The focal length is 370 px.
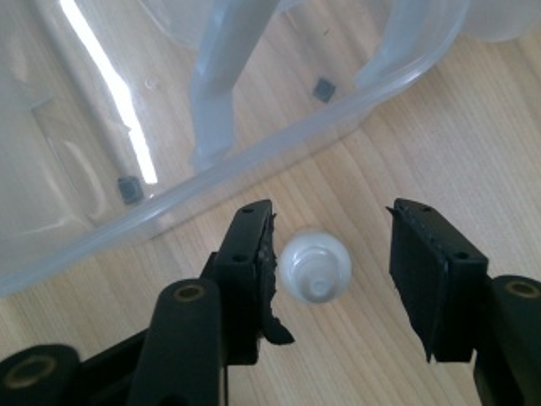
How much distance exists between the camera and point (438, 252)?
7.4cm

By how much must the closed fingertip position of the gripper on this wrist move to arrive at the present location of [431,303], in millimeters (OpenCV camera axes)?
(16, 13, -36)

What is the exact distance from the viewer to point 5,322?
215mm

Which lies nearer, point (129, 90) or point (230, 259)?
point (230, 259)

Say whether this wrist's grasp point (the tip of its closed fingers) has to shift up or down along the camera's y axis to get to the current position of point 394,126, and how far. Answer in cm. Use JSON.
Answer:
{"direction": "up", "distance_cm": 5.1}

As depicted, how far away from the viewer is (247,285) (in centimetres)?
7.4

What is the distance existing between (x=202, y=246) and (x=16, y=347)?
118mm

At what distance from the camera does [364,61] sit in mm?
199

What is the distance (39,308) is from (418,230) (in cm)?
21.3

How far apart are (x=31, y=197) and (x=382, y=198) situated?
7.63 inches

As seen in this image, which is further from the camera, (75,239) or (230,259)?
(75,239)

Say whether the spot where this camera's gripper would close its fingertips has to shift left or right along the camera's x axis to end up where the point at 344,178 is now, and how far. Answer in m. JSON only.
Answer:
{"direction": "right", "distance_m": 0.022}

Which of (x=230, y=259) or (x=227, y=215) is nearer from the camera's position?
(x=230, y=259)

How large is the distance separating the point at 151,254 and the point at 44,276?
2.36 inches

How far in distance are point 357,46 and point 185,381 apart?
19.4 cm

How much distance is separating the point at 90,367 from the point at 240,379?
0.519 feet

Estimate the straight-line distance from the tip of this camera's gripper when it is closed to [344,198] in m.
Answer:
0.092

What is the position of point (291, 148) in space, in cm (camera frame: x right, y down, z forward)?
(1.2, -3.0, 20.1)

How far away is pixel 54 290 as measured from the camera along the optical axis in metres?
0.212

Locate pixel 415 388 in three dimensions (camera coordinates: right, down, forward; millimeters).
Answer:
(81, 103, 197)

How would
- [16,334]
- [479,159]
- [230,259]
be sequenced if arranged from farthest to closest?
[16,334]
[479,159]
[230,259]

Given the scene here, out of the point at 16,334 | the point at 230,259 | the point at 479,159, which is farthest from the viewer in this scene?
the point at 16,334

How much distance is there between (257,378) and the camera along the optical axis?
0.665 ft

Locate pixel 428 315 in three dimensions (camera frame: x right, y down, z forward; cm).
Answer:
(3.4, 2.4, 7.7)

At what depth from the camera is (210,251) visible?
0.204m

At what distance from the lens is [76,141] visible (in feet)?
0.691

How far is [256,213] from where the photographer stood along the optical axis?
0.099 metres
